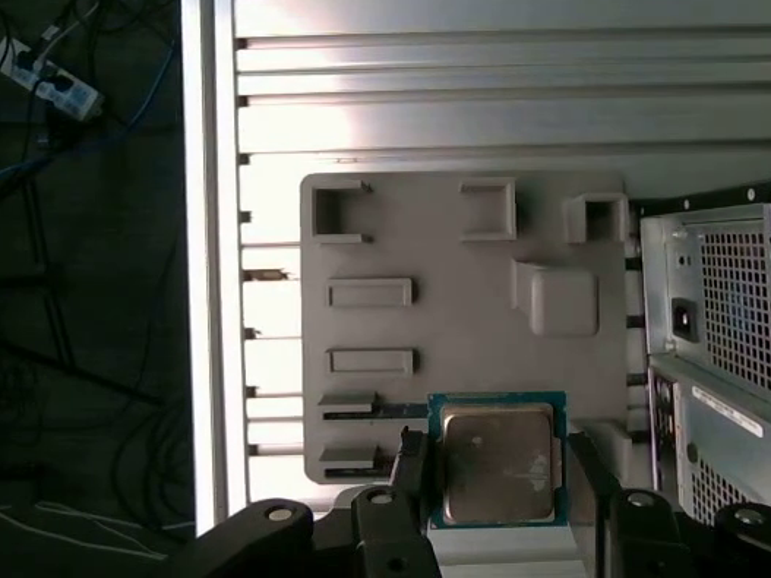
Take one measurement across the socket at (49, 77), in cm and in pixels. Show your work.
Real size ≈ 7.5 cm
Edge pixels: (37, 97), (57, 66)
Size in pixels = √((57 - 37)² + (97 - 66)²) = 37 px
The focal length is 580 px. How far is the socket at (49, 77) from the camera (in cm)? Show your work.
Distance = focal length × real size / size in pixels = 580 × 7.5 / 37 = 117.6 cm
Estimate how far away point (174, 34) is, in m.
1.219
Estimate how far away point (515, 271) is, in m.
0.386
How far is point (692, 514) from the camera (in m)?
0.328
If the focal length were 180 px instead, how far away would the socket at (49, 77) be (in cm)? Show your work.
Distance = focal length × real size / size in pixels = 180 × 7.5 / 37 = 36.5 cm
